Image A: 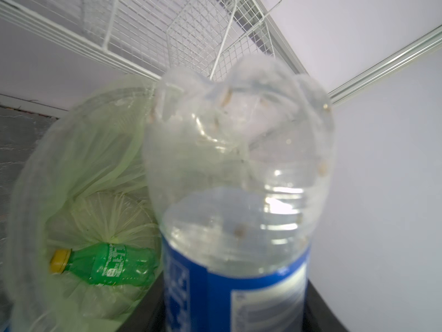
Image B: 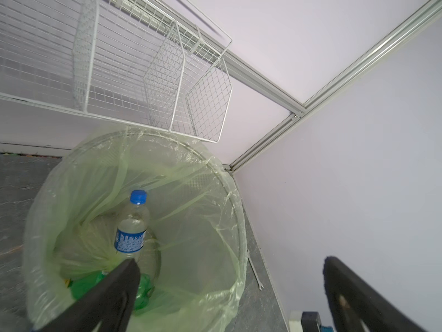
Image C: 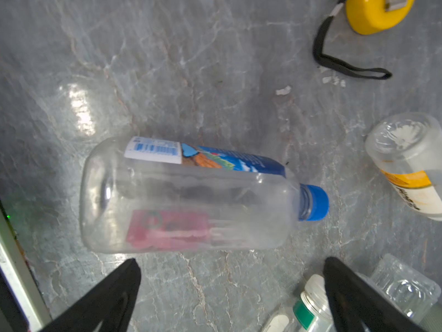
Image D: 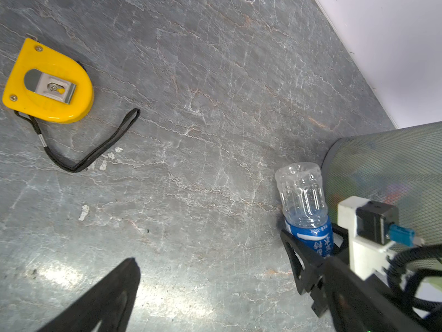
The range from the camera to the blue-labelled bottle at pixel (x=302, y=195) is 25.0 cm.
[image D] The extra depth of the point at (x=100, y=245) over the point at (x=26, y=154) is 2.7 cm.
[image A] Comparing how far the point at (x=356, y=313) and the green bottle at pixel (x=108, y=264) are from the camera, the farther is the point at (x=356, y=313).
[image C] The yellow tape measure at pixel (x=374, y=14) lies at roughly 15.2 cm from the camera.
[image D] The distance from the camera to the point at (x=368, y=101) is 44.4 cm.
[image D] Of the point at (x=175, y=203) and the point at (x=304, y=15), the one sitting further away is the point at (x=304, y=15).
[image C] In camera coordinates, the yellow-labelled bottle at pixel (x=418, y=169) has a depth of 17.7 cm.
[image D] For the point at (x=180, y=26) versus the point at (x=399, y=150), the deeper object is the point at (x=399, y=150).
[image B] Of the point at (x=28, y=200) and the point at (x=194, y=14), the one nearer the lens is the point at (x=194, y=14).
